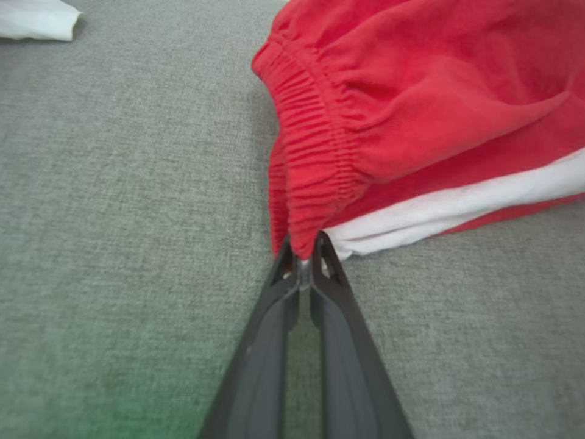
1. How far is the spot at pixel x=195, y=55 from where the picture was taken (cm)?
15.8
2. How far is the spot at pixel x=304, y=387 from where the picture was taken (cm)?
8.2
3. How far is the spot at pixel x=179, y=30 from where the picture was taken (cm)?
17.4
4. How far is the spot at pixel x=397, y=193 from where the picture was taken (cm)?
11.2
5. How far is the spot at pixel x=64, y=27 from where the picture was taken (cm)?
14.6
